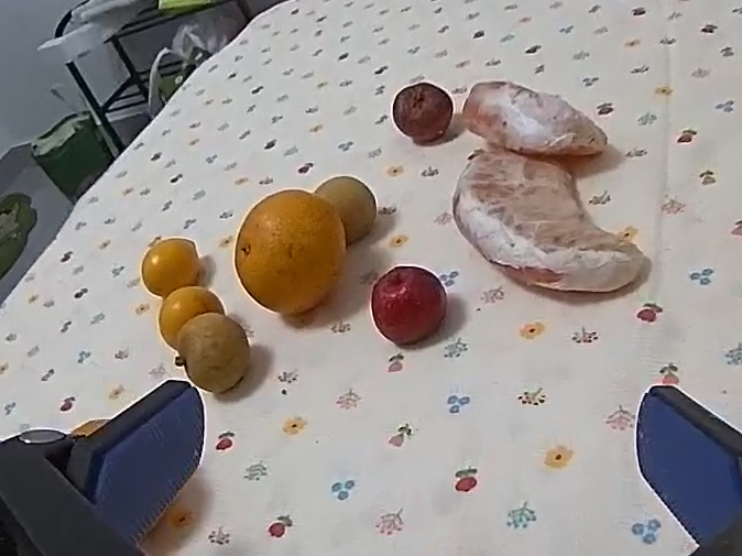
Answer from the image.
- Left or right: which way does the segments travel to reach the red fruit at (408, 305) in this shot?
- Left
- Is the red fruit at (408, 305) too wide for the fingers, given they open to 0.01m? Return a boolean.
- True
